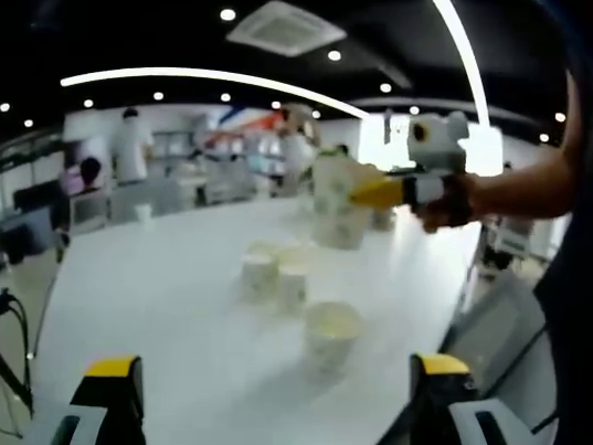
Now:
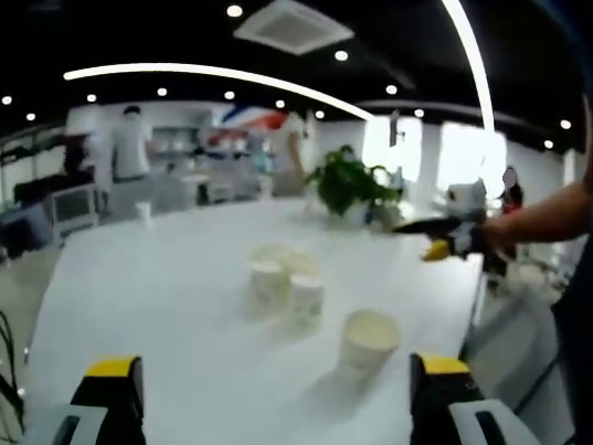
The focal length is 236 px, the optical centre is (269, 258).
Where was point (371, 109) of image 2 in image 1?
[366, 108]
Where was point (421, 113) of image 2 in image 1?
[416, 110]
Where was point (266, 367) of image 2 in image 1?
[258, 351]
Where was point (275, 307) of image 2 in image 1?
[267, 298]
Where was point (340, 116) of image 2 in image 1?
[335, 115]
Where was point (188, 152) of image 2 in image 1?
[185, 156]
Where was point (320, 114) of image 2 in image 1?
[317, 114]
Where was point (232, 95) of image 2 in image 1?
[228, 97]
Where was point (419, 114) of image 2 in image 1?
[414, 111]
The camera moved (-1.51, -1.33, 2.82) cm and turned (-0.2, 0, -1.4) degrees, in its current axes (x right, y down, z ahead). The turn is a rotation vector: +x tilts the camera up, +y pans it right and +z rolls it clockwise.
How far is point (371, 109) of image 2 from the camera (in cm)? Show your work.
In image 1: (366, 108)
Lens distortion: too large to triangulate
Depth by eye ≈ 457.4 cm
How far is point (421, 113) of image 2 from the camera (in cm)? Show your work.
In image 1: (416, 110)
Lens distortion: too large to triangulate
Depth by eye ≈ 372.2 cm
